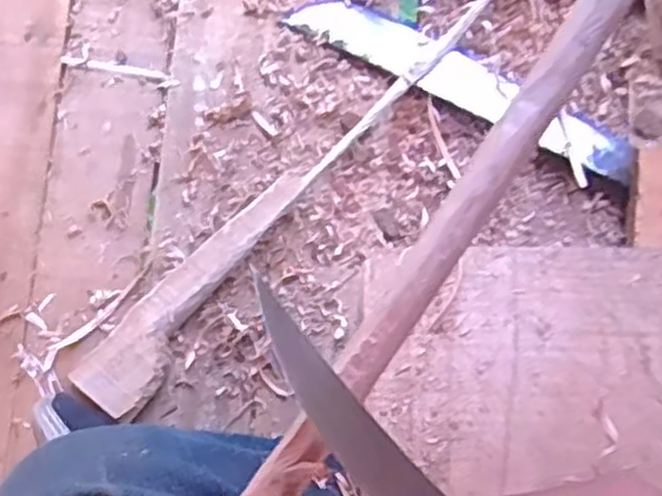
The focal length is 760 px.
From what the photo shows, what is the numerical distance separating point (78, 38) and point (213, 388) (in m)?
0.300

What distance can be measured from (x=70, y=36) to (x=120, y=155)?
110 mm

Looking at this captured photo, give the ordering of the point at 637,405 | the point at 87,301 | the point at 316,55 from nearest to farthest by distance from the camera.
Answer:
the point at 637,405 → the point at 87,301 → the point at 316,55

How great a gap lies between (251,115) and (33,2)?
19.8 cm

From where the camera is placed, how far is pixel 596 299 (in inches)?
17.19

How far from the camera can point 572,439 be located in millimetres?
395

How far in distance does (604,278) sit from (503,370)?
3.24 inches

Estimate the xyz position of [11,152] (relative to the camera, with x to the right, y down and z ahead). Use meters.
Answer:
(-0.249, -0.075, 0.571)

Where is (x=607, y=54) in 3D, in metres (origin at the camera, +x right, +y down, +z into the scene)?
(0.214, -0.150, 0.661)

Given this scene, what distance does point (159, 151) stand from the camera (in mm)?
587

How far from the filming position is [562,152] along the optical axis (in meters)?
0.616

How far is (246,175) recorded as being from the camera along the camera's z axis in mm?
589

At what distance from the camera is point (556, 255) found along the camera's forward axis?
44.8 centimetres

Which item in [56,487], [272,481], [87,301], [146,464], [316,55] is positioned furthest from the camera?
[316,55]

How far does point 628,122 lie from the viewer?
25.50 inches

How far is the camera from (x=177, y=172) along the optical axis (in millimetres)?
582

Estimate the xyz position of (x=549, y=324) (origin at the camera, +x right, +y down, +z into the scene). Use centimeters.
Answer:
(11.5, 4.2, 42.7)

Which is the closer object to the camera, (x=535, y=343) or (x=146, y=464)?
(x=146, y=464)

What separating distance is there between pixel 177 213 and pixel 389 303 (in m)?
0.387

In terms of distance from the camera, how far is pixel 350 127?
1.997ft

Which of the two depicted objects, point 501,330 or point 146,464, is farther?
point 501,330

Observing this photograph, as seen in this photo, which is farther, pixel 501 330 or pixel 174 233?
pixel 174 233

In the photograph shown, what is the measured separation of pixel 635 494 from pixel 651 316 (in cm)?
21.7
